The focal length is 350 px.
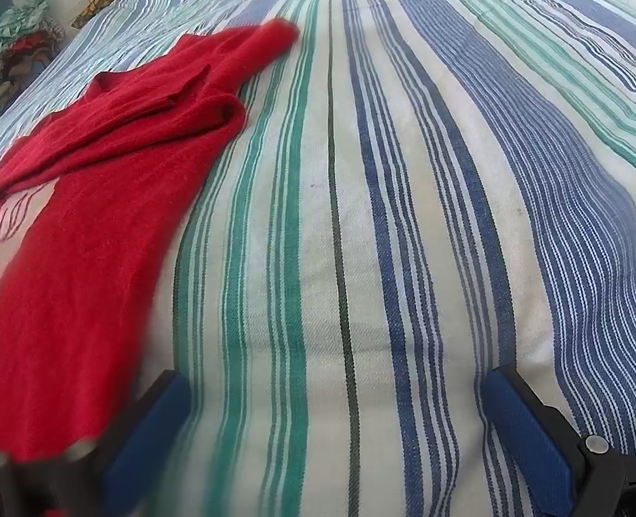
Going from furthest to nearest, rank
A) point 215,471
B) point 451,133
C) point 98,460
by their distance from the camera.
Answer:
point 451,133
point 215,471
point 98,460

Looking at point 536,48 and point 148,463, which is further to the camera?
point 536,48

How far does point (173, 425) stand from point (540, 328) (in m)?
0.112

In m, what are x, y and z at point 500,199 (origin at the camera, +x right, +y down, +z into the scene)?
(0.067, -0.023, 0.116)

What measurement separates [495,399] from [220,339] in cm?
8.3

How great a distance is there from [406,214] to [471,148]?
4.8cm

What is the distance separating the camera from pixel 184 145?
0.566ft

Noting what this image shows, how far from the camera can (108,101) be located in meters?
0.238

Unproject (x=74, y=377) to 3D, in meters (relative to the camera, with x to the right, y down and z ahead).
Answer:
(-0.090, 0.043, 0.099)

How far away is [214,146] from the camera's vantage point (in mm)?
170

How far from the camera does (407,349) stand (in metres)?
0.094

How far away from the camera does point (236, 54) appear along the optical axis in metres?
0.220

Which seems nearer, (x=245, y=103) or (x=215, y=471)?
(x=215, y=471)

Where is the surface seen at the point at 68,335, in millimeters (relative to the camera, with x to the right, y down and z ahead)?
(-101, 30, 111)

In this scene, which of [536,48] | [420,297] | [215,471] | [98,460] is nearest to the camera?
[98,460]

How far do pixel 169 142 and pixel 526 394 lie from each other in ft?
0.653

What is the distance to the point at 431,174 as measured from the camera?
12.8 centimetres

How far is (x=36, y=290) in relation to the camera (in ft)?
0.417

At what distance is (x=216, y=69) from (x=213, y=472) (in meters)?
0.237

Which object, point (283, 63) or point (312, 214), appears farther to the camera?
point (283, 63)

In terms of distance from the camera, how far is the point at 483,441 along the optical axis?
76 mm

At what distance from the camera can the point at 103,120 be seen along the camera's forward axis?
0.204m

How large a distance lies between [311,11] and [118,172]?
0.256 m
